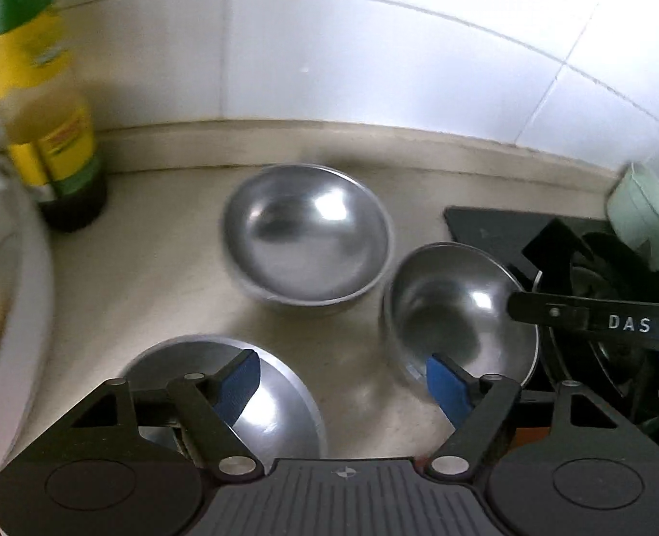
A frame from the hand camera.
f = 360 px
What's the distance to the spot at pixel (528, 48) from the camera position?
26 centimetres

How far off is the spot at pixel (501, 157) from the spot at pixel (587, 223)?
17 centimetres

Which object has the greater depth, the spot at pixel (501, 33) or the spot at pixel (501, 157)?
The spot at pixel (501, 157)

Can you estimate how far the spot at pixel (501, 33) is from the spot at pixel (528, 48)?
4 centimetres

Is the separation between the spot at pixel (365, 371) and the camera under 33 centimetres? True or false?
True

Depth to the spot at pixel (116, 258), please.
25 centimetres

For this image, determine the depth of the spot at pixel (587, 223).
40 centimetres

